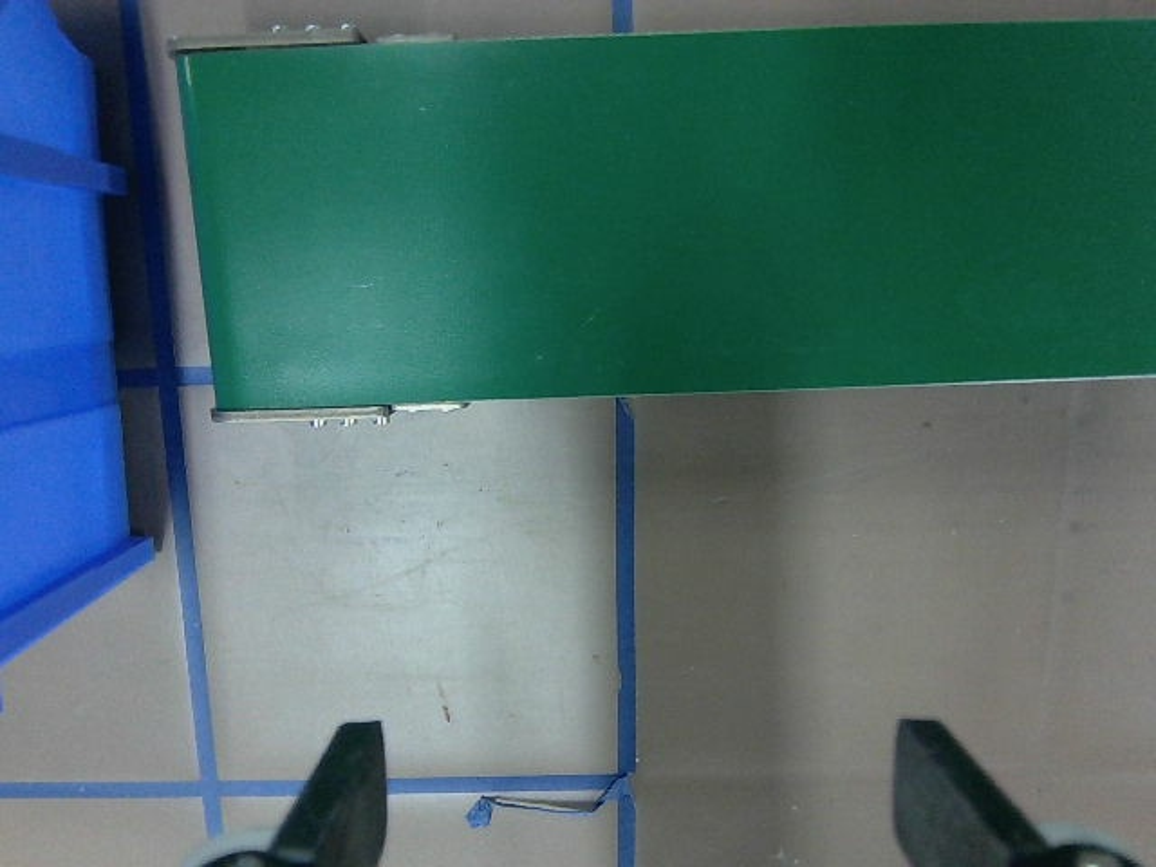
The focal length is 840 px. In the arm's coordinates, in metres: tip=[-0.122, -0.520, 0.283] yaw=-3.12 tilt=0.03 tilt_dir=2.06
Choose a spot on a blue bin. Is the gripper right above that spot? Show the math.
Blue bin: pixel (69, 550)
Spot straight below the gripper: (603, 470)
Gap right in the image ~ -0.253 m
Gap up in the image ~ -0.022 m
Image right, in the arm's axes = (cos(yaw), sin(yaw)) = (cos(-3.12), sin(-3.12)) = (-1.000, -0.022)
Image up, in the arm's axes = (-sin(yaw), cos(yaw)) = (0.022, -1.000)
Move = gap right * image right + gap up * image up = -0.253 * (-1.000, -0.022) + (-0.022) * (0.022, -1.000) = (0.253, 0.028) m
Goal = tip + move = (-0.122, -0.520) + (0.253, 0.028) = (0.131, -0.492) m
Length of the move = sqrt(0.253**2 + 0.028**2) = 0.255 m
Lined up (within 0.02 m)? 0.255 >= 0.02, so no
